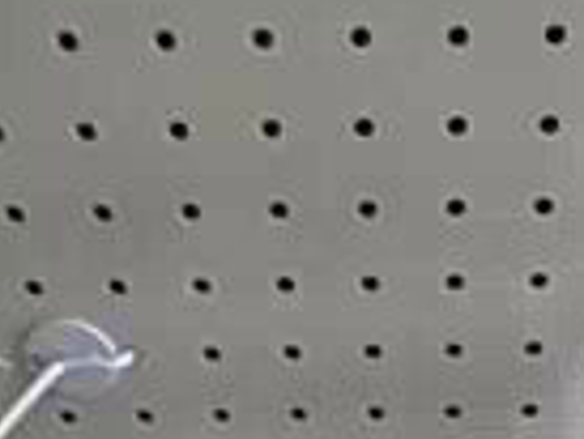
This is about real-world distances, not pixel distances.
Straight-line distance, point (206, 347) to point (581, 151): 15.1 cm.
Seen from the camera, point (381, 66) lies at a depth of 28.1 cm.
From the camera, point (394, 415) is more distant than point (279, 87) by 6.0 cm.
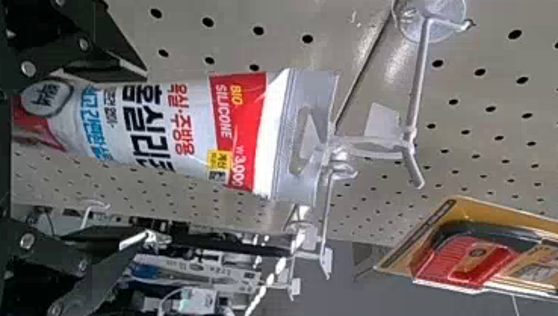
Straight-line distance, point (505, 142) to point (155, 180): 35.9 cm.
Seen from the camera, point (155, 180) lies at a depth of 39.2 cm.
